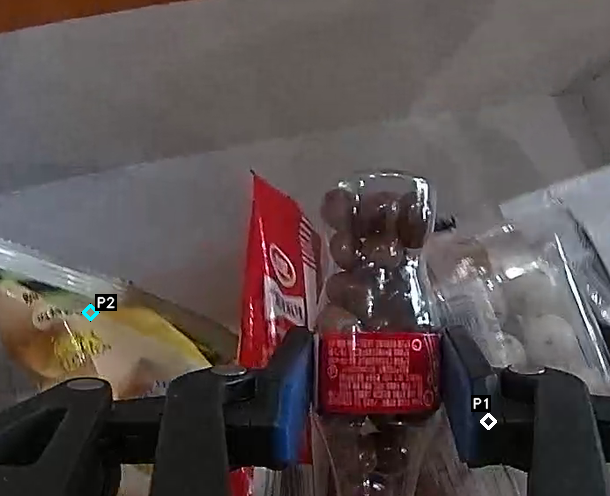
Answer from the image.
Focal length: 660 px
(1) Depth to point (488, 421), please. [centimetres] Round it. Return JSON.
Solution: {"estimate_cm": 10}
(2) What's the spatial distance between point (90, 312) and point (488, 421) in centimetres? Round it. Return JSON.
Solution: {"estimate_cm": 11}
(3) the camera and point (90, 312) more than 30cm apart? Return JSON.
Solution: {"estimate": false}
